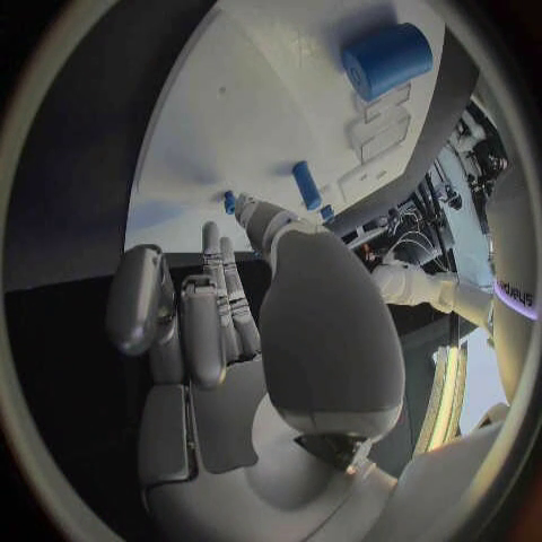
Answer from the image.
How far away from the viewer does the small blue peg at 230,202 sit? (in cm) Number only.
13.5

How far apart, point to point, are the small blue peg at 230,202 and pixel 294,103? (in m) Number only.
0.088

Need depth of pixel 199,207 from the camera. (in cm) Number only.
14.6

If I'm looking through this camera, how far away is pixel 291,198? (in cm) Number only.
21.0

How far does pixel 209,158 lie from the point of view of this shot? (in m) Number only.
0.102

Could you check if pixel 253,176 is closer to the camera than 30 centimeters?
Yes.

